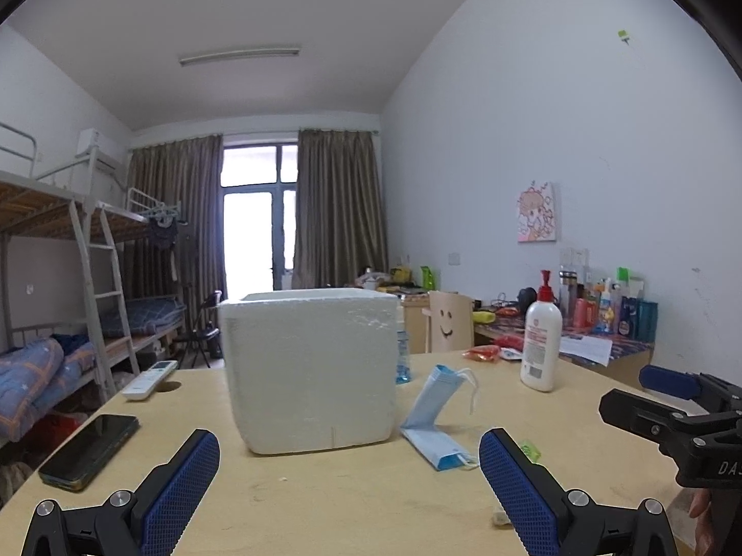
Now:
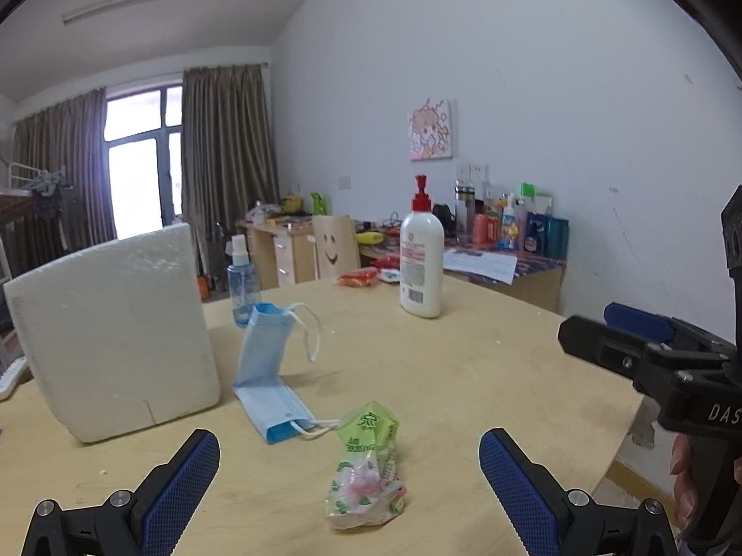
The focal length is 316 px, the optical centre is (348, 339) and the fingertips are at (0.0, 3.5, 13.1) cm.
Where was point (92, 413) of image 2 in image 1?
[278, 430]
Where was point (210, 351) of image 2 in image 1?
[394, 396]
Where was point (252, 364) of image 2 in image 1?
[421, 412]
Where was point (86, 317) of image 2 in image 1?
[301, 351]
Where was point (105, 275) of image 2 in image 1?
[327, 323]
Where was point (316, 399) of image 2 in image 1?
[468, 443]
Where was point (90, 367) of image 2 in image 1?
[292, 392]
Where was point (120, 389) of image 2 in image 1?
[313, 415]
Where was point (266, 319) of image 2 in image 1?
[445, 377]
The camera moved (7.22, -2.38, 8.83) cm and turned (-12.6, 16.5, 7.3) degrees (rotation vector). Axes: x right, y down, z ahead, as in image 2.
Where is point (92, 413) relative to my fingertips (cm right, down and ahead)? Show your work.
Match in image 1: (278, 430)
Lens distortion: too large to triangulate
Depth ≈ 19.9 cm
Right of the camera ≈ -22.1 cm
Down from the camera ≈ 6.4 cm
Offset = (right, down, depth) − fingertips = (-22.1, 6.4, 19.9) − (0.0, 3.5, 13.1) = (-22.1, 2.9, 6.8) cm
Between the fingers? no
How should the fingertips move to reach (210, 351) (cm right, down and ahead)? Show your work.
Match in image 1: (394, 396)
Lens distortion: too large to triangulate
Depth ≈ 25.0 cm
Right of the camera ≈ -11.7 cm
Down from the camera ≈ 1.0 cm
Offset = (right, down, depth) − fingertips = (-11.7, 1.0, 25.0) − (0.0, 3.5, 13.1) = (-11.7, -2.5, 11.9) cm
Between the fingers? no
